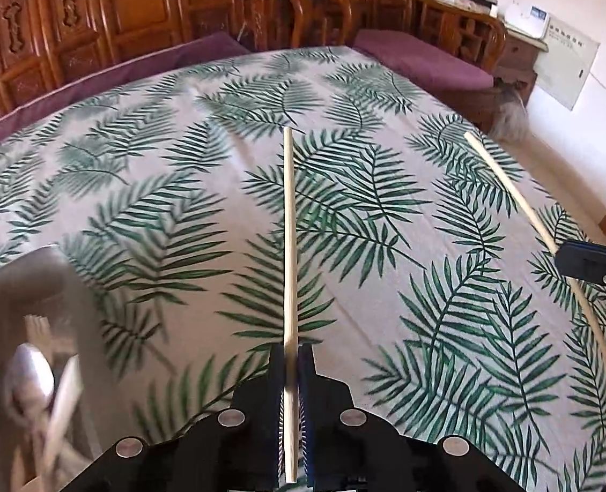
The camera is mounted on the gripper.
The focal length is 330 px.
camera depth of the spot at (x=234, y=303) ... 0.230 m
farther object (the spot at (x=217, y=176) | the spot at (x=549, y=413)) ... the spot at (x=217, y=176)
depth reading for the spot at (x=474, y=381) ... 0.199 m
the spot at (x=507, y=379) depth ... 0.200 m
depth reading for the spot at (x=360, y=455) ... 0.066 m
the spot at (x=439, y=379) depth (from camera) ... 0.200 m
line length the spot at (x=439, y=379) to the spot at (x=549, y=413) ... 0.109 m
